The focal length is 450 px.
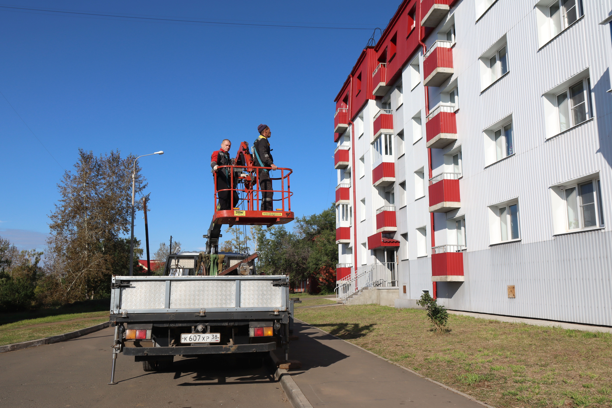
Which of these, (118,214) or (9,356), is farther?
(118,214)

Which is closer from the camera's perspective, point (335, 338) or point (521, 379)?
point (521, 379)

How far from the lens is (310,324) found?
1547 centimetres

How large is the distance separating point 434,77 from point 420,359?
42.6 ft

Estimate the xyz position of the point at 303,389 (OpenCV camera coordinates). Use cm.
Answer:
(-3, 250, 608)

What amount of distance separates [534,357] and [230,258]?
6322mm

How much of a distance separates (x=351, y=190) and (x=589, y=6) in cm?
2181

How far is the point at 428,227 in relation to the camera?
64.6ft

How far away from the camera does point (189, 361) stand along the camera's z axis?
8.87 metres

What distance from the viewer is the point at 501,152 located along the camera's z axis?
49.3ft

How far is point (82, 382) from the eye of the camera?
280 inches

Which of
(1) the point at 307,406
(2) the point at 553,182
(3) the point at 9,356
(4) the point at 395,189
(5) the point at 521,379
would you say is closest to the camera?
(1) the point at 307,406

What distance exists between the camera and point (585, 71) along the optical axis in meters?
11.0

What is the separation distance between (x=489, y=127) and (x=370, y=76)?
1344cm

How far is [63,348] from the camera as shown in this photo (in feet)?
37.2

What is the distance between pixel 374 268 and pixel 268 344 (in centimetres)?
1997

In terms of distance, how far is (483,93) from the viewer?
15.6 m

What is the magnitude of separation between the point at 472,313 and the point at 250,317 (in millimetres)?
11560

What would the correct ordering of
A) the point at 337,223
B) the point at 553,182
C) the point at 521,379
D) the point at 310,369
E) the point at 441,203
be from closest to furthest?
the point at 521,379 < the point at 310,369 < the point at 553,182 < the point at 441,203 < the point at 337,223

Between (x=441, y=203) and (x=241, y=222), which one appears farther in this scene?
(x=441, y=203)

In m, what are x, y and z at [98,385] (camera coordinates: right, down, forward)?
(-3.16, 2.76, 6.88)

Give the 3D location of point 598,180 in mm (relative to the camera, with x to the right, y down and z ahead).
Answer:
(6931, -551, 10727)

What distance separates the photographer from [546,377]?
6.20 meters
